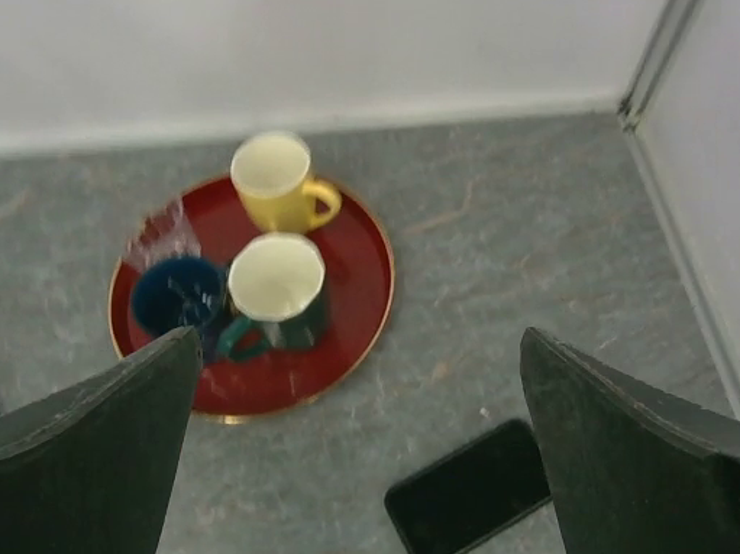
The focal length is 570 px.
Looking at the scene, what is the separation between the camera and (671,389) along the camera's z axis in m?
0.54

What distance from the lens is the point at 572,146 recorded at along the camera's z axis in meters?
0.70

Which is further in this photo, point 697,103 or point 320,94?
point 320,94

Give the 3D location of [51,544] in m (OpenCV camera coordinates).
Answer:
(-0.045, 0.038, 0.081)

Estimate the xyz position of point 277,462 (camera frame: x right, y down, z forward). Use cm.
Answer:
(-8.6, 17.1, 52.8)

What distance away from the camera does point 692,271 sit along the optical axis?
60.4 cm

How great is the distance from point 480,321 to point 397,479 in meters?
0.18

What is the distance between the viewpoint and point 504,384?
0.55 metres

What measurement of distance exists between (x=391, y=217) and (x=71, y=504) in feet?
1.92

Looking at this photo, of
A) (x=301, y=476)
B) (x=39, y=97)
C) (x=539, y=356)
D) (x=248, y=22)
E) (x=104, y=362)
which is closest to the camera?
(x=539, y=356)

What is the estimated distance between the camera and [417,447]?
52.8cm

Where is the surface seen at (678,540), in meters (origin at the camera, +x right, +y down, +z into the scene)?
(0.041, 0.035, 0.076)

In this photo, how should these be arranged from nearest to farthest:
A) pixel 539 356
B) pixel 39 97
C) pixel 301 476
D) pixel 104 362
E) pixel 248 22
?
pixel 539 356
pixel 301 476
pixel 104 362
pixel 248 22
pixel 39 97

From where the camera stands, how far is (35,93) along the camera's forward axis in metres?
0.68

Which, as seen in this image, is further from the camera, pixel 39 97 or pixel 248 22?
pixel 39 97

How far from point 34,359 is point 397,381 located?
1.251 ft

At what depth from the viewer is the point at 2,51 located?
2.076 feet

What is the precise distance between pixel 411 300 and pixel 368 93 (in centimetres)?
28.9

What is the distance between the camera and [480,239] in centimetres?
63.7

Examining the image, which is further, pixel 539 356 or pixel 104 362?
pixel 104 362

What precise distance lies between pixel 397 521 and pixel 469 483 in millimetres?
71

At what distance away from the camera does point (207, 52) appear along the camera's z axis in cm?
65.3

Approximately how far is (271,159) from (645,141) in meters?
0.47
